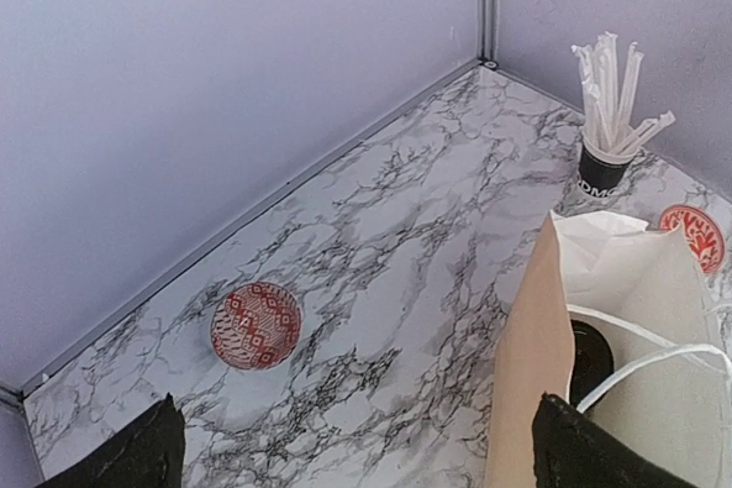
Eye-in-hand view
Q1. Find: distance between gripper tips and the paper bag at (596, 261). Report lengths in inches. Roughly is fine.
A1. The distance from the fingertips to the paper bag is 10 inches.

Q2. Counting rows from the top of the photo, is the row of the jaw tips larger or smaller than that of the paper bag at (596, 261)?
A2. The row number is larger for the jaw tips.

